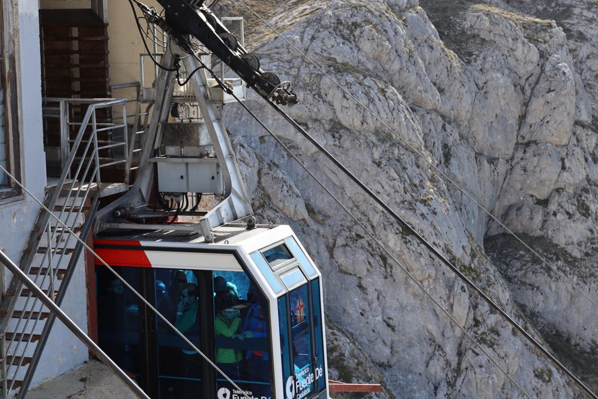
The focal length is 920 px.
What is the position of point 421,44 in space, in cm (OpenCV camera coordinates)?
(501, -635, 3715)

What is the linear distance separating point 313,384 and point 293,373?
71 centimetres

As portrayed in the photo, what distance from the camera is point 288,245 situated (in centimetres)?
1252

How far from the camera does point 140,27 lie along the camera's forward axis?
13703 mm

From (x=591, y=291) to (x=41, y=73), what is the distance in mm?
29766

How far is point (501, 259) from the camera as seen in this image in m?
38.7

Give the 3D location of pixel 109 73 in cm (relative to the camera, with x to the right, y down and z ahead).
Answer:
(-310, -208, 1531)

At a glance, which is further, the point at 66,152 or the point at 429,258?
the point at 429,258

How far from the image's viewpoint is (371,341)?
29.6 m

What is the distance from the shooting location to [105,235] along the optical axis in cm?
1257

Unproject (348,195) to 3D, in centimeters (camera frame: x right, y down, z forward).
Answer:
(168, -13, 3132)

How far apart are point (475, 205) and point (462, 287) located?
19.4 feet

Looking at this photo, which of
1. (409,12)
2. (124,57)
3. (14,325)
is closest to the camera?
(14,325)

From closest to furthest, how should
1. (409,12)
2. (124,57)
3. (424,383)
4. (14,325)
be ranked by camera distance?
(14,325), (124,57), (424,383), (409,12)

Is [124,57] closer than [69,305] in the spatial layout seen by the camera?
No

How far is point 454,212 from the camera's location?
34239 mm

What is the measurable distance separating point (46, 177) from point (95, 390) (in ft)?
10.9

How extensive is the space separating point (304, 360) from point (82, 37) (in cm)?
661

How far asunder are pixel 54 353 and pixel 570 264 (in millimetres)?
29670

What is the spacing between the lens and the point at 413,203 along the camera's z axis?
32.3 metres

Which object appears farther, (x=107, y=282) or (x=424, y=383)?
(x=424, y=383)

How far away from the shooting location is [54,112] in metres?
14.8

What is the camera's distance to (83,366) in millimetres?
12877
